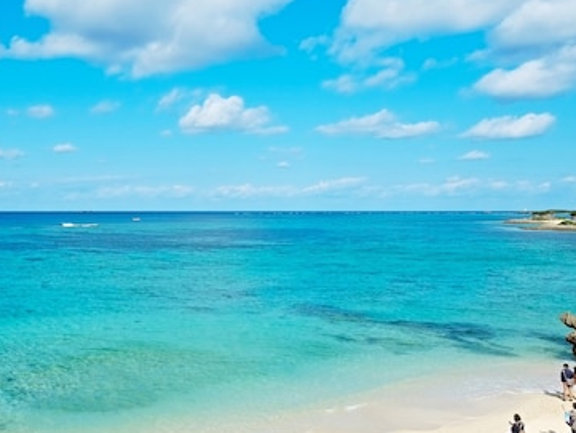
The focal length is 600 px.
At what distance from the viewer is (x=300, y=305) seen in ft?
150

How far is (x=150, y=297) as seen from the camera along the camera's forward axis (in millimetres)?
47303

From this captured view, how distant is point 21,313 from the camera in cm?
3918

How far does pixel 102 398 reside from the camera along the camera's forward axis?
23.3 m

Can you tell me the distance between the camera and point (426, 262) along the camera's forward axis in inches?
3044

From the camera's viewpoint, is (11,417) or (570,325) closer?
(11,417)

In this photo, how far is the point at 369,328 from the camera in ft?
125

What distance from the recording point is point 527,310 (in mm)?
44817

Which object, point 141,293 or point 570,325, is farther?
point 141,293

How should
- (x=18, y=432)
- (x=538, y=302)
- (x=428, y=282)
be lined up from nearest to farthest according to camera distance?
(x=18, y=432), (x=538, y=302), (x=428, y=282)

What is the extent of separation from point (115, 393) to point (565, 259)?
70.9 meters

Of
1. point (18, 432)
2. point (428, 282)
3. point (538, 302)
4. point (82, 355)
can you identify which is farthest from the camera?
point (428, 282)

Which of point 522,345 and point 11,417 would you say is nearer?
point 11,417

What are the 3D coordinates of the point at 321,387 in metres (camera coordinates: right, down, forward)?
(1.28, 7.03, 25.98)

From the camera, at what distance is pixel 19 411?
21.4 metres

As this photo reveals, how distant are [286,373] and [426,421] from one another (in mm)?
7177

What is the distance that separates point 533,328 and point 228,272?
34.3 metres

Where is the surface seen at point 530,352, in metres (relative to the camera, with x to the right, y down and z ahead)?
(12.08, 6.79, 33.07)

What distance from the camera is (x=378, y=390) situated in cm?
2585

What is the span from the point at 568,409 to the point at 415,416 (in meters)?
5.25

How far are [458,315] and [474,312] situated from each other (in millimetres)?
1925

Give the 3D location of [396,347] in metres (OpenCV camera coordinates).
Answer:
(5.53, 6.81, 33.29)

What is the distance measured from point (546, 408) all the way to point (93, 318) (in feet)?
86.1
